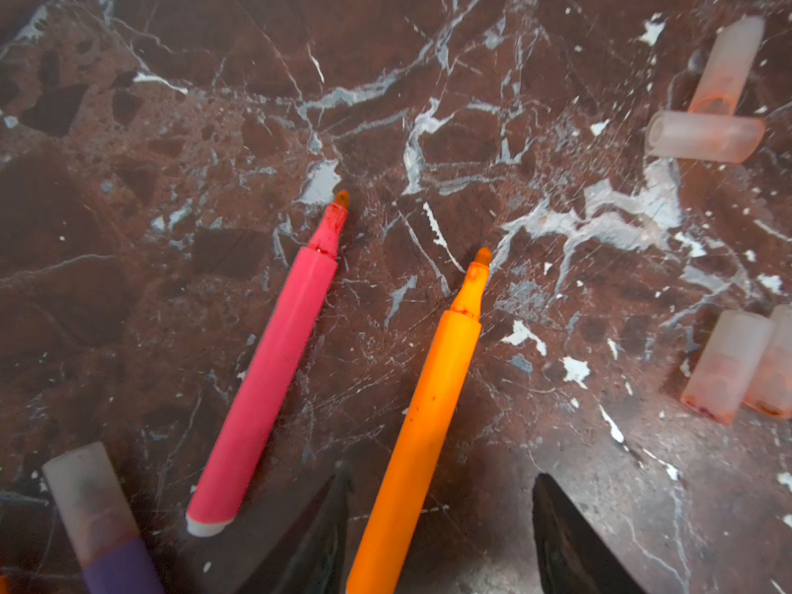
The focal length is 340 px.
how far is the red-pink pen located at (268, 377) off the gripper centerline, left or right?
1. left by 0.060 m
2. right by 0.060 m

1

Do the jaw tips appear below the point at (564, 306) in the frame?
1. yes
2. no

1

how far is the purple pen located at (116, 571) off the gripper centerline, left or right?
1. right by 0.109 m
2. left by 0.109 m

2

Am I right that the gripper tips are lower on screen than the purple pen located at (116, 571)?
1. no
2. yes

1

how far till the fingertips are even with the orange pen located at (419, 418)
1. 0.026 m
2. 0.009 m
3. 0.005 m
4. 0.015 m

1

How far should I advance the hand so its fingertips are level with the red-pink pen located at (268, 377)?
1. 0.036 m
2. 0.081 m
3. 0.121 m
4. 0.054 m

1

